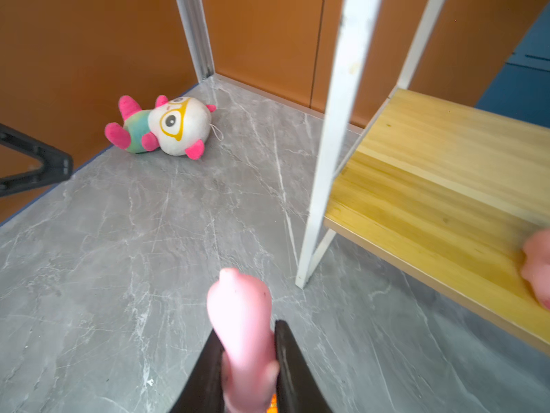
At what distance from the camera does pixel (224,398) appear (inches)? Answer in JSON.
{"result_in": 3.1}
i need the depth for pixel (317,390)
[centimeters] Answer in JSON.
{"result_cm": 6.4}
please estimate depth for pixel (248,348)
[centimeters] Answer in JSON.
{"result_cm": 7.6}
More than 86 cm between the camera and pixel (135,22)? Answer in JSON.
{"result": false}
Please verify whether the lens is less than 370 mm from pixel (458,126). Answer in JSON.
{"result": true}
